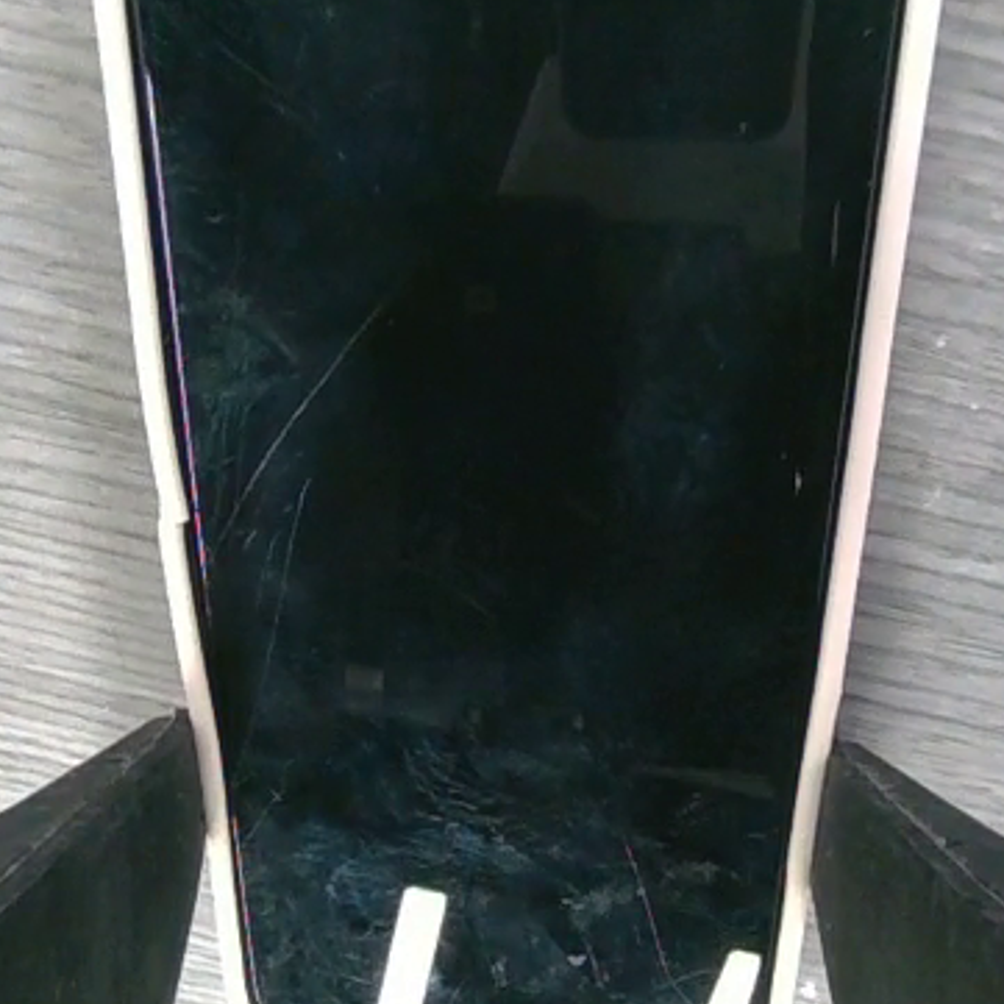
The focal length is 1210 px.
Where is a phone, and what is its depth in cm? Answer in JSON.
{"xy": [518, 179], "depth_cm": 11.1}
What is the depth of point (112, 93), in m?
0.113
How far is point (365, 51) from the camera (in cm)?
10.7
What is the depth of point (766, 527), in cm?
12.6
